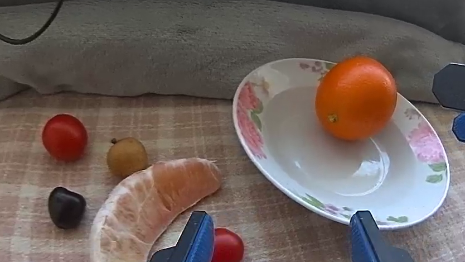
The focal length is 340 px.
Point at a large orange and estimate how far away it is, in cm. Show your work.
Pixel: (358, 93)
Edge pixels: (325, 129), (386, 69)
Size in the image = sqrt((386 - 325)^2 + (129 - 69)^2) = 86 px
Real size: about 6.9 cm
Distance from the camera = focal length * real size / size in the image = 340 * 6.9 / 86 = 27.3 cm
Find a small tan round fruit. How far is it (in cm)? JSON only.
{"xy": [125, 158], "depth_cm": 19.4}
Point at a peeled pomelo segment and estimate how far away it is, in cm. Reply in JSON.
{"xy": [144, 204], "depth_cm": 18.0}
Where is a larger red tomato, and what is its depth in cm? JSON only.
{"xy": [63, 136], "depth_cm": 19.0}
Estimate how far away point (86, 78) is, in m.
0.232
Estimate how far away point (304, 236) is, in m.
0.217
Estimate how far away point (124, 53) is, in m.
0.229
